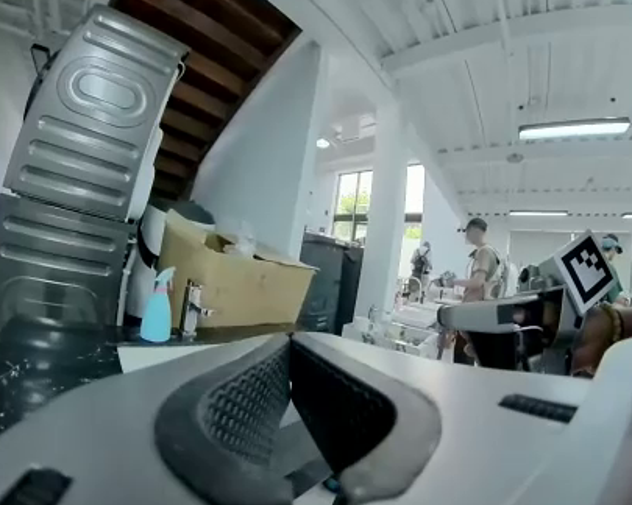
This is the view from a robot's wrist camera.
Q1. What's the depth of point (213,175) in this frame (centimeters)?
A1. ~205.9 cm.

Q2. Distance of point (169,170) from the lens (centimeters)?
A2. ~200.0 cm.

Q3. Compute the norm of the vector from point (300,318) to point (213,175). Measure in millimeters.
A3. ~1578 mm.

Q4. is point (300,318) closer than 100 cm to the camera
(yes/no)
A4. No.

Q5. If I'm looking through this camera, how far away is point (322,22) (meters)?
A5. ~1.117 m.

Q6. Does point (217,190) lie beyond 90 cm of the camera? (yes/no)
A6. Yes.

